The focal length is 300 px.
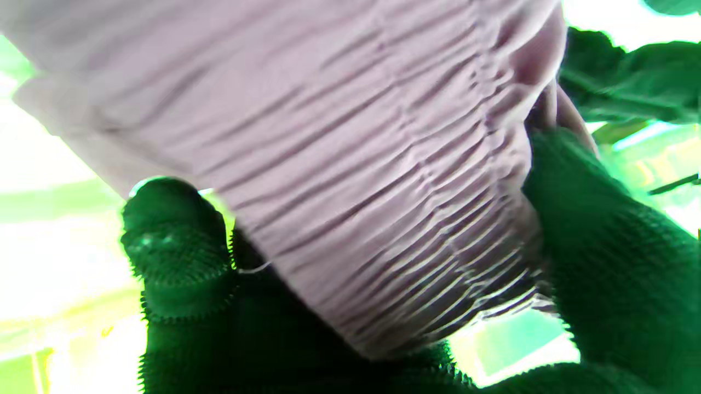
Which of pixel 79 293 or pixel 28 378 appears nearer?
pixel 79 293

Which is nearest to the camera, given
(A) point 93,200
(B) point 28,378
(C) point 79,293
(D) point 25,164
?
(D) point 25,164

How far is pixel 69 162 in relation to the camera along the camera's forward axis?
148 millimetres

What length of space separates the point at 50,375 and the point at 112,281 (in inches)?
12.01

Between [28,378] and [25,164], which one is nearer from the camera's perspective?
[25,164]

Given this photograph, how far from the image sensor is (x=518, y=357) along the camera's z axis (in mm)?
692

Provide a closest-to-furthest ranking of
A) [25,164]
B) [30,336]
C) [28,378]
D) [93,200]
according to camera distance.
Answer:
[25,164], [93,200], [30,336], [28,378]

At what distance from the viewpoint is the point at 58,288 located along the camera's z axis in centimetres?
26.7

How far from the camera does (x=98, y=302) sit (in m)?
0.35

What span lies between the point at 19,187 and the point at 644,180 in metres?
1.87

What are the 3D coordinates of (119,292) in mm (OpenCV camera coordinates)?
(-260, 106, 343)

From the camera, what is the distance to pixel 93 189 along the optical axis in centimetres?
17.3

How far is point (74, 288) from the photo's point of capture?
284 mm

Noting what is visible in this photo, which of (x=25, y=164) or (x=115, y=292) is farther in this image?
(x=115, y=292)

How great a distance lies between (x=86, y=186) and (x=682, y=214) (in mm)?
1961

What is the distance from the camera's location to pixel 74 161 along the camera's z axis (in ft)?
0.49

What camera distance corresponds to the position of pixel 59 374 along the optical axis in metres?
0.45

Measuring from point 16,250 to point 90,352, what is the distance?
39.7 cm

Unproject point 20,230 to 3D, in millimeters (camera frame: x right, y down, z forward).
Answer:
(-197, 18, 178)

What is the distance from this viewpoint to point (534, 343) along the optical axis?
714mm

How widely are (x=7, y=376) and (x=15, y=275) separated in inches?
14.85

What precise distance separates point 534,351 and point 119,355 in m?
0.85

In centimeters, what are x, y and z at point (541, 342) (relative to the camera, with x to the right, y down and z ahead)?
(47.3, 34.4, 71.8)
